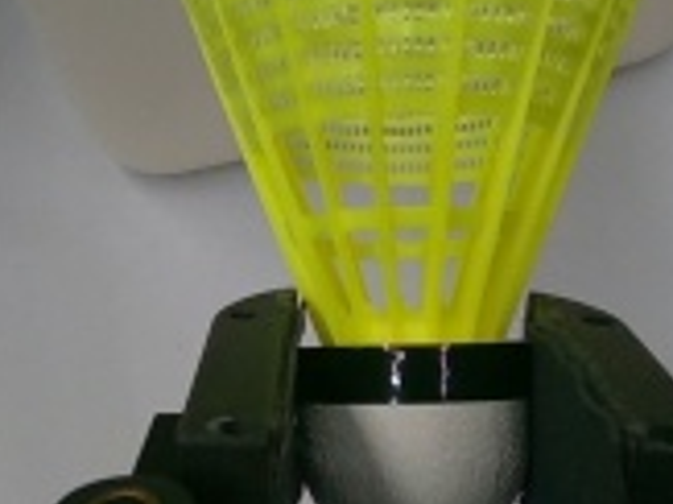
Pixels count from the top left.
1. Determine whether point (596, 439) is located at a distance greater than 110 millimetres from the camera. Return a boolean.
false
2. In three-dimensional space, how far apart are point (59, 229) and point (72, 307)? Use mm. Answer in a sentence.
A string stretched from point (59, 229) to point (72, 307) would measure 34 millimetres.
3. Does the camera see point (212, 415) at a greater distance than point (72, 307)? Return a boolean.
false
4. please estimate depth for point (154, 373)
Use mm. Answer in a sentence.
The camera depth at point (154, 373) is 310 millimetres.
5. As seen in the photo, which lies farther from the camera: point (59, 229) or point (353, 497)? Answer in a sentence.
In this photo, of point (59, 229) and point (353, 497), the more distant one is point (59, 229).
